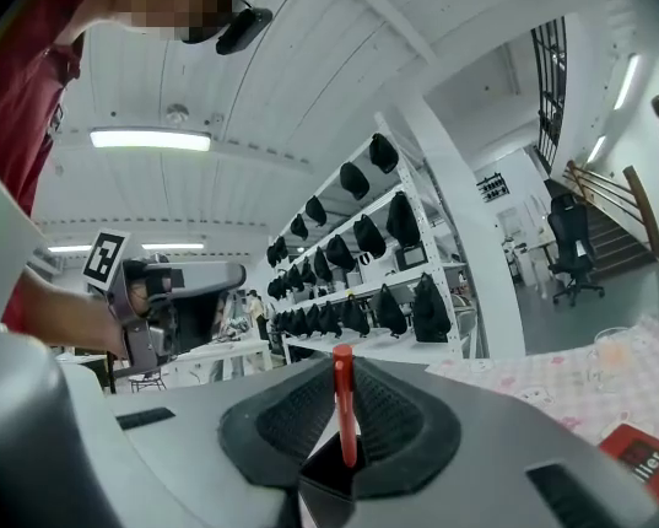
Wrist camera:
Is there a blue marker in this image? no
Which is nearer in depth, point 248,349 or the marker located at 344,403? marker located at 344,403
